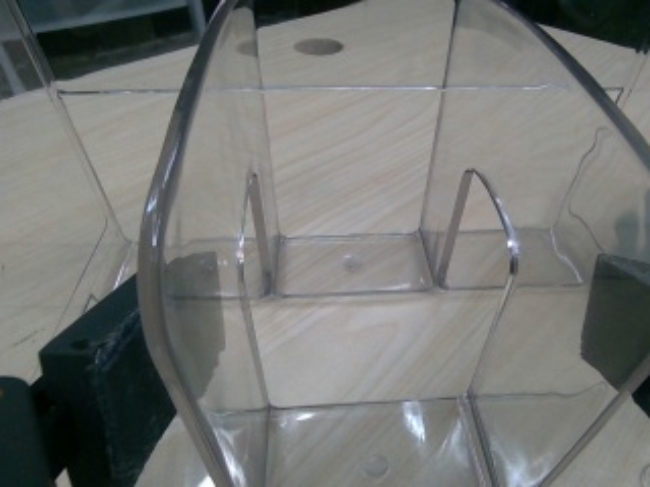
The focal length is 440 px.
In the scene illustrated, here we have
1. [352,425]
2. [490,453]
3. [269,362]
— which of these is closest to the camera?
[490,453]

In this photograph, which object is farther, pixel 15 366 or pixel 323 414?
pixel 15 366

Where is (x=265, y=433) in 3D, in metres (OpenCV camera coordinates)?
(-0.022, 0.071, 0.166)

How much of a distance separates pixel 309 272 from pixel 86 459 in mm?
166

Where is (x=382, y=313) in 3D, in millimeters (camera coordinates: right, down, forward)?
(28, 33, 207)

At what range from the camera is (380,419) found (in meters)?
0.171

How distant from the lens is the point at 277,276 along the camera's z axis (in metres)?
0.228

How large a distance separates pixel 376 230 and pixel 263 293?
7.4 cm

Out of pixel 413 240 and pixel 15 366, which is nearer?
pixel 15 366

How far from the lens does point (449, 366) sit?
18.5 centimetres

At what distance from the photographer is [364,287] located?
0.722 ft

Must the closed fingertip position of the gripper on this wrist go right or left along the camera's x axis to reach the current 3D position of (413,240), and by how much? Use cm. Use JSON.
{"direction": "right", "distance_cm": 3.0}

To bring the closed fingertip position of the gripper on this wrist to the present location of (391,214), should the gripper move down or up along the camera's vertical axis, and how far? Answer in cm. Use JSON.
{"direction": "up", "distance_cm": 2.5}

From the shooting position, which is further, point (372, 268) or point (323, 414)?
point (372, 268)

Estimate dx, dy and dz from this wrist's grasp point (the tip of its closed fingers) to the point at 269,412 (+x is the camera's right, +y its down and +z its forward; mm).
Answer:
(-41, 59, 62)

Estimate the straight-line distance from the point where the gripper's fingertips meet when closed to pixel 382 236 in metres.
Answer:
0.134

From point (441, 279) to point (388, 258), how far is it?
3.2cm

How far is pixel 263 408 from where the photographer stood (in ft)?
0.547

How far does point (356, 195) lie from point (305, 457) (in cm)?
15.7

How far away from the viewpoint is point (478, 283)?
20.8cm

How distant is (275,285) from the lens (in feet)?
0.733

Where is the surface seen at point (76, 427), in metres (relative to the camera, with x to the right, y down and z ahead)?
(-0.035, 0.026, 0.065)

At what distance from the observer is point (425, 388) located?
0.588 feet

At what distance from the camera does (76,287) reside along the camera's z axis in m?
0.228

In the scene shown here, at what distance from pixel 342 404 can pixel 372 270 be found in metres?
0.074

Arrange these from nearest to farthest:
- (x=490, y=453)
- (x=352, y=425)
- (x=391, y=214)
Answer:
(x=490, y=453)
(x=352, y=425)
(x=391, y=214)

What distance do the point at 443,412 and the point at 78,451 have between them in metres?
0.131
